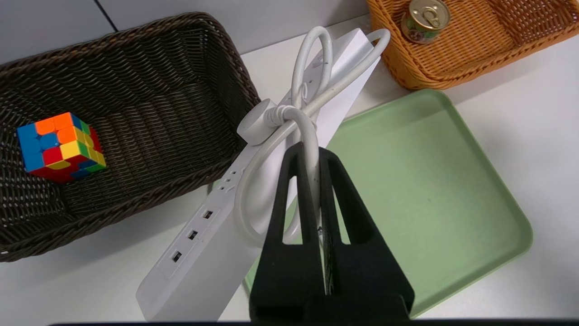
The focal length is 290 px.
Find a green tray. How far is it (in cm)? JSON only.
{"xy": [451, 221], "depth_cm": 40.3}
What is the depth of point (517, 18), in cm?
48.8
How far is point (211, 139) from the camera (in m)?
0.407
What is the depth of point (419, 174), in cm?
42.2
